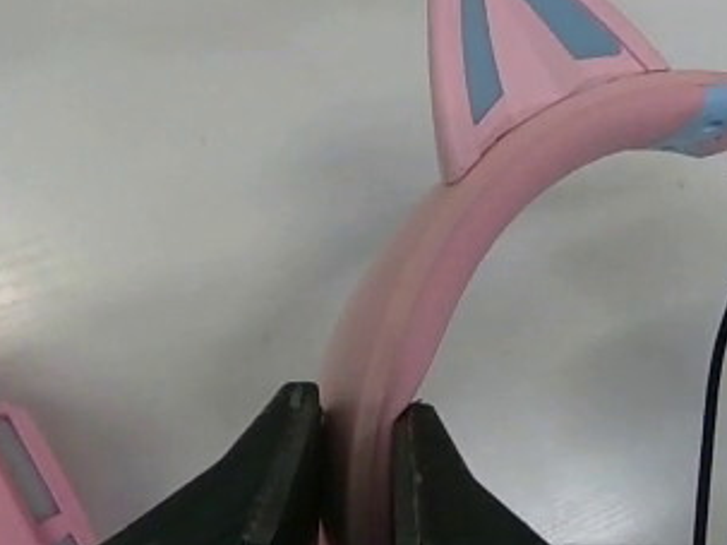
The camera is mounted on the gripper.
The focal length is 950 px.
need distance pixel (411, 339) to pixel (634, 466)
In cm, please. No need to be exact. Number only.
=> 26
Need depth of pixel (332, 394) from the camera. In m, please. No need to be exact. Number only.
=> 0.14
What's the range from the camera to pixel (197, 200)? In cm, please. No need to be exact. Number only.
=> 32
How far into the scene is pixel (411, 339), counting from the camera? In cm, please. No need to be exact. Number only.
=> 14
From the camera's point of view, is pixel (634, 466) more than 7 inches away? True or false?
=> True.
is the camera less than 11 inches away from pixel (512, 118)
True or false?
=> True.
